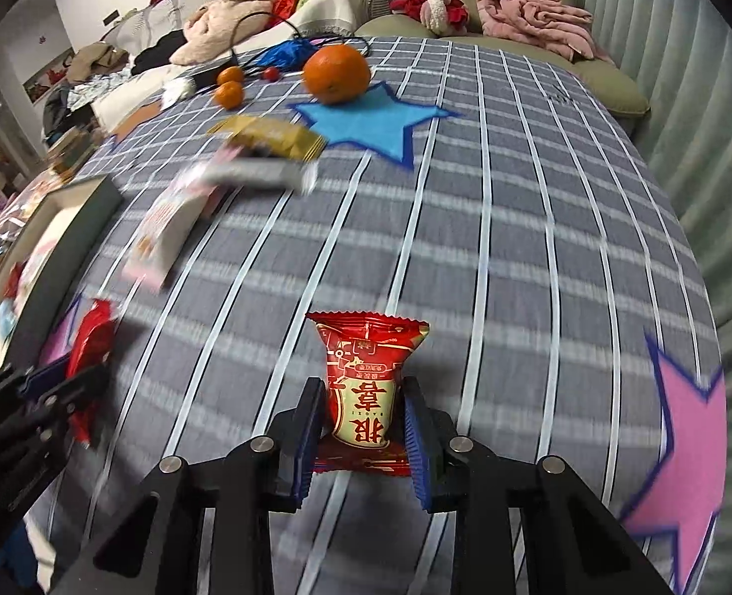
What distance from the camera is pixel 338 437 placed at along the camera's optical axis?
0.309ft

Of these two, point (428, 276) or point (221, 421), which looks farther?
point (428, 276)

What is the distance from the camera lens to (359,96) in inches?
9.70

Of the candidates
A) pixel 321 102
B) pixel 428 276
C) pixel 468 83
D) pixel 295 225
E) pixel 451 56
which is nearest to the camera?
pixel 428 276

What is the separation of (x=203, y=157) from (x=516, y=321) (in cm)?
27.6

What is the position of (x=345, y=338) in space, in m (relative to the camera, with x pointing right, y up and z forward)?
(-0.007, -0.014, 0.107)

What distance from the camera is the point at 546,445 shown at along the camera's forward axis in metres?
0.106

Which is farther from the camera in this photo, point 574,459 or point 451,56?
point 451,56

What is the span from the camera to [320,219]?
0.571 ft

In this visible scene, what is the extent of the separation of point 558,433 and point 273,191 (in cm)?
21.4

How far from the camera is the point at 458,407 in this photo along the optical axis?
119mm

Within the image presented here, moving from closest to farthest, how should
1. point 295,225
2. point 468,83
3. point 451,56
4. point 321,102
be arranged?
point 295,225 < point 321,102 < point 468,83 < point 451,56

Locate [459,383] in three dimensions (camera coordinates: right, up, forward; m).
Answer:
(0.040, -0.036, 0.123)

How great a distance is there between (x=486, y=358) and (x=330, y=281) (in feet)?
0.272

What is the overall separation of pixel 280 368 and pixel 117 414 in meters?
0.108

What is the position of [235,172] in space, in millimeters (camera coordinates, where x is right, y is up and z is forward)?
(-85, 82, 177)

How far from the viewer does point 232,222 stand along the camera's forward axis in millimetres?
181

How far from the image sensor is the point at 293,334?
0.140 meters

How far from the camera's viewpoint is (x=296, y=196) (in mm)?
186

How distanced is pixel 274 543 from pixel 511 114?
1.178ft

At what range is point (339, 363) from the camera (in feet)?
0.332

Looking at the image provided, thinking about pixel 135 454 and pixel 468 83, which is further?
pixel 468 83

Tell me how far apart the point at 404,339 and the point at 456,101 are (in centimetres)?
25.9
